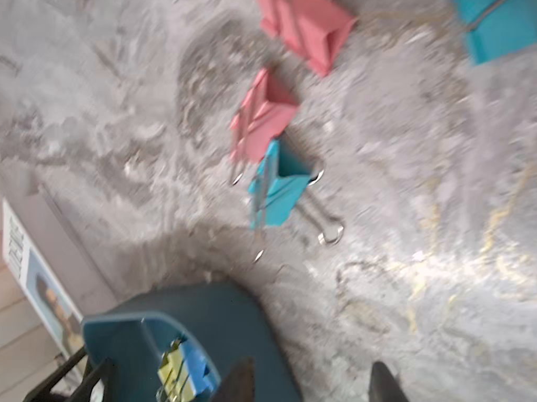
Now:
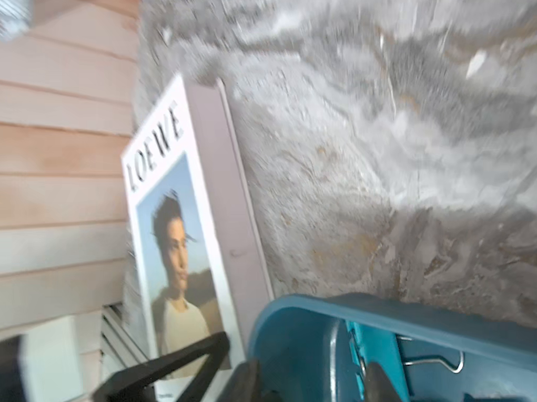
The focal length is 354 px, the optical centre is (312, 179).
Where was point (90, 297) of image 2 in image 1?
[38, 357]
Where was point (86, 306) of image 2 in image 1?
[39, 364]
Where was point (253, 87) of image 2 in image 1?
[58, 187]
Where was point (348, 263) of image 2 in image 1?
[136, 279]
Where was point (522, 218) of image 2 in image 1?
[169, 239]
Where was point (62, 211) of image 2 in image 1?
out of view
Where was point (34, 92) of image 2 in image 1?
out of view
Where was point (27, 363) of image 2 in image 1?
out of view
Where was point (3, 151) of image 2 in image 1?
out of view
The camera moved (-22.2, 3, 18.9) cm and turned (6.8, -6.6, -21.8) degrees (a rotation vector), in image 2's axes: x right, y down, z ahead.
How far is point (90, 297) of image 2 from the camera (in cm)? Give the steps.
In image 1: (38, 357)
Lens distortion: small, but non-square pixels can throw off triangulation
Depth ≈ 57.2 cm
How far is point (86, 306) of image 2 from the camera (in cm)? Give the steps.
In image 1: (39, 364)
Lens distortion: small, but non-square pixels can throw off triangulation
Depth ≈ 57.1 cm
